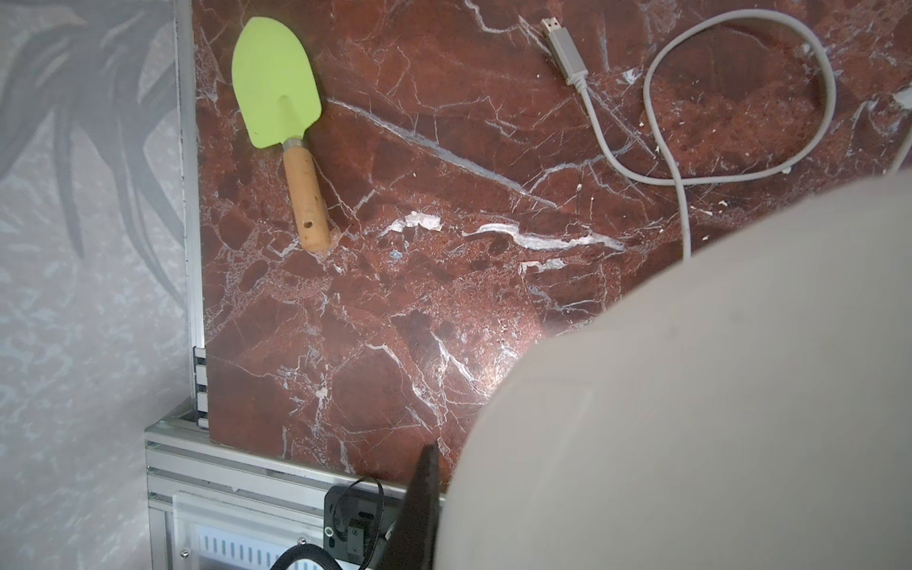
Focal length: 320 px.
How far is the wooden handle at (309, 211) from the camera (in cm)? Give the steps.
Real size ≈ 8.5 cm
Edge pixels: (296, 146), (317, 251)
Size in the image = √((317 - 296)² + (251 - 146)²) = 107 px
Depth = focal length · real size / size in the image = 320 · 8.5 / 107 = 25.4 cm
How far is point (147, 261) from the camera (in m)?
0.339
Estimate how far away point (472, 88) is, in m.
0.252
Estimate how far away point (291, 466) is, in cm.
33.0
